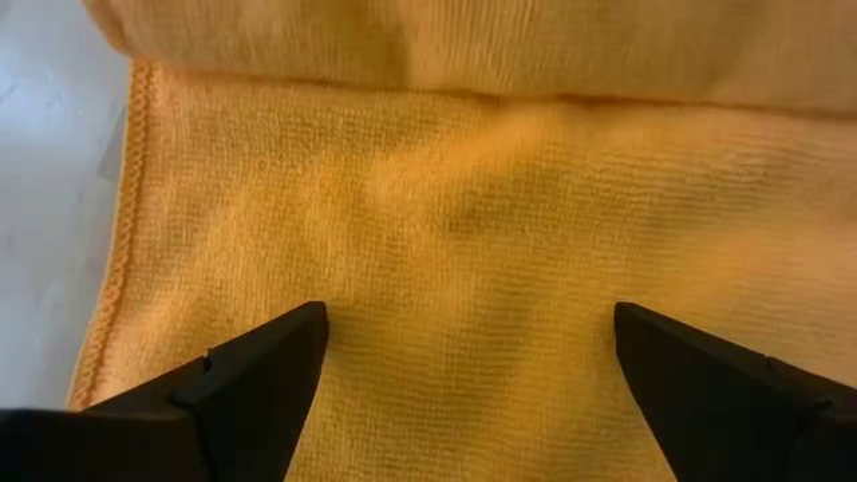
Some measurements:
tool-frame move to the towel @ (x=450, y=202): left 0.6 centimeters / up 2.8 centimeters / forward 0.9 centimeters
